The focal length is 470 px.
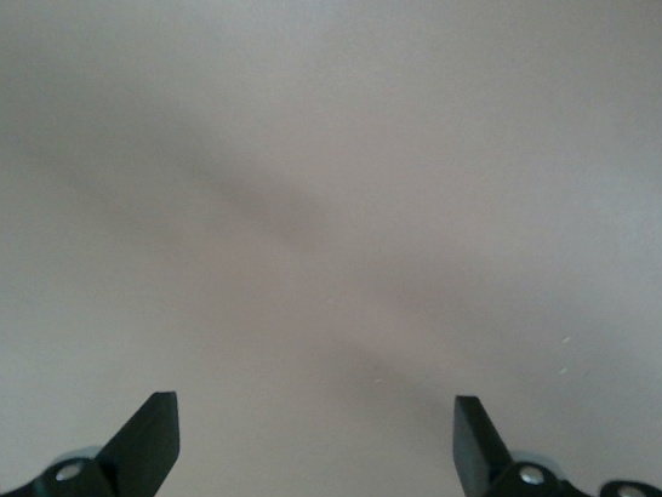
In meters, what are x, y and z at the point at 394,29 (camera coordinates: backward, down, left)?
(-0.280, -0.134, -0.039)

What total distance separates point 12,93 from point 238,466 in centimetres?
32.2

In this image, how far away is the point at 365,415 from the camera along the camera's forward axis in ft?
1.143

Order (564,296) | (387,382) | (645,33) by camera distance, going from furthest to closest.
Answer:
(387,382)
(564,296)
(645,33)

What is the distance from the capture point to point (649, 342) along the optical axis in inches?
11.81

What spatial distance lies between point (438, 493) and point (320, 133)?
279 millimetres

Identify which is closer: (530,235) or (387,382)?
(530,235)

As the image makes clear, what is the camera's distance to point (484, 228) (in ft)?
0.986

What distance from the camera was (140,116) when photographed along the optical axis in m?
0.322

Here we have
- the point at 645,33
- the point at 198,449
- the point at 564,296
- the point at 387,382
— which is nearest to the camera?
the point at 645,33

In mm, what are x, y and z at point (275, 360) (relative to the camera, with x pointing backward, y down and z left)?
(-350, 82, 40)

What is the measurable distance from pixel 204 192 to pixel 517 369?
0.814ft

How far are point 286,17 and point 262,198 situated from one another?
11.6cm

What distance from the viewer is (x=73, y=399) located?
0.391 meters

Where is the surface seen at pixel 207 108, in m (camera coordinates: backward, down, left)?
(-0.312, -0.093, 0.082)

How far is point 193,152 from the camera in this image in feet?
1.055

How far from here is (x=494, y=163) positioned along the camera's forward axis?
0.290m

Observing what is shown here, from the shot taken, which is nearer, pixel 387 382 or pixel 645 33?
pixel 645 33

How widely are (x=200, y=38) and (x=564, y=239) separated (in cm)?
26.8

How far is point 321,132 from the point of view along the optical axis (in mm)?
303

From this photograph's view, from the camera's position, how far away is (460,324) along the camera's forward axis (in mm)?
319

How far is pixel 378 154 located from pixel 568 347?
7.14 inches

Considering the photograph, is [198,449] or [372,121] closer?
[372,121]
